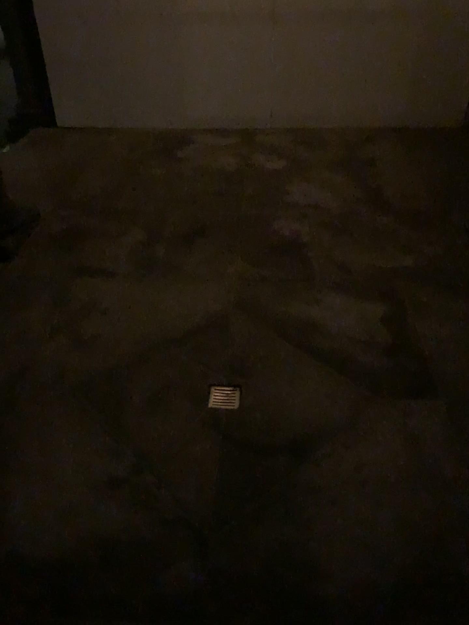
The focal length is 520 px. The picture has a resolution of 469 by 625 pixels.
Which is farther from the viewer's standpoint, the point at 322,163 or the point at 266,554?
the point at 322,163

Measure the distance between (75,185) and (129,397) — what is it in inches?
107

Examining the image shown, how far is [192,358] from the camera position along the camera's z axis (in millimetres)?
2594

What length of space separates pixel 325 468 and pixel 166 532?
0.65m

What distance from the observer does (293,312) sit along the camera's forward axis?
9.54 feet

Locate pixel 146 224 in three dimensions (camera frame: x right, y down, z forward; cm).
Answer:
(-65, -60, 384)

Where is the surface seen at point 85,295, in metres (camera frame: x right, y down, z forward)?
(-0.88, -0.06, 3.07)

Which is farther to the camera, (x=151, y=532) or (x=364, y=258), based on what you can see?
(x=364, y=258)

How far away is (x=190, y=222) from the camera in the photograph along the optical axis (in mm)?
3869

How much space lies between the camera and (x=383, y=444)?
6.97 ft

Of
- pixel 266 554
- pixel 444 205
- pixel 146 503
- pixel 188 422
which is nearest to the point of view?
pixel 266 554

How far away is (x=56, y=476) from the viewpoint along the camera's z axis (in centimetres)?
202

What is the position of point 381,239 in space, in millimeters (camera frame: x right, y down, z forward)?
(1030, -464, 3602)

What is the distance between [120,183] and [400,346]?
2933 mm

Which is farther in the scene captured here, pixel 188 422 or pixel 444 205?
pixel 444 205

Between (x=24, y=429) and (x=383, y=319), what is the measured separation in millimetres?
1880

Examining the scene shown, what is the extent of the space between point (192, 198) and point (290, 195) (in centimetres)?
80

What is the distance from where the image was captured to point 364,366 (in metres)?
2.52

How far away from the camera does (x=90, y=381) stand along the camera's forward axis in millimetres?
2469

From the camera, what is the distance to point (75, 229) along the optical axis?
3785 mm

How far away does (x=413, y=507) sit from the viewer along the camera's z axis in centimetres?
188

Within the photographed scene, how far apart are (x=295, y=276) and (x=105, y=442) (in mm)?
1605

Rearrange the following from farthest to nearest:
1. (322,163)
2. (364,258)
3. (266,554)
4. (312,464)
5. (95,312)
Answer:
1. (322,163)
2. (364,258)
3. (95,312)
4. (312,464)
5. (266,554)
